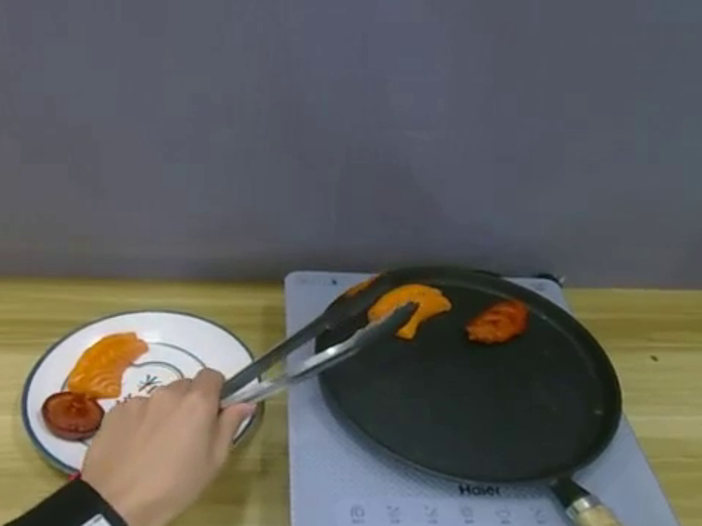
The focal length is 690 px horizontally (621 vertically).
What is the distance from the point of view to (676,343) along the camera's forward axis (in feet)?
2.437

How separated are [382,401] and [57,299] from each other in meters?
0.349

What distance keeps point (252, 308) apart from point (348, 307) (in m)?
0.137

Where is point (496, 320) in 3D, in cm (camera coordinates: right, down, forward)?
(12.6, 5.7, 61.9)

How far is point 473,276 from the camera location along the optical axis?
0.697 meters

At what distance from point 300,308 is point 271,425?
0.126 m

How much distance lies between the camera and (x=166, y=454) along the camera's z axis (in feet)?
1.330

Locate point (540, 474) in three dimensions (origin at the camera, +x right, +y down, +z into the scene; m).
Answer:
(0.139, 0.176, 0.525)

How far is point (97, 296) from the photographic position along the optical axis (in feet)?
2.223

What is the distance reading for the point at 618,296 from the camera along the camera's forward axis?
31.03 inches

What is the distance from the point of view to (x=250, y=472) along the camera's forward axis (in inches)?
21.73

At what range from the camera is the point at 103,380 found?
1.911ft

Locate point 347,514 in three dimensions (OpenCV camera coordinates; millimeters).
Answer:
(-4, 196, 481)

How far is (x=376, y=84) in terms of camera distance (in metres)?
0.555

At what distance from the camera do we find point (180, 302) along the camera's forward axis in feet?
2.233
